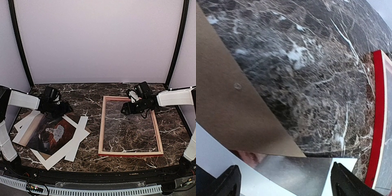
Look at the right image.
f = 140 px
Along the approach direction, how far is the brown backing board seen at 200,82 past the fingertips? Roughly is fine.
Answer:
2 cm or so.
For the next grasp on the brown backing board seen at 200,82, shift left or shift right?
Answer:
Hmm, left.
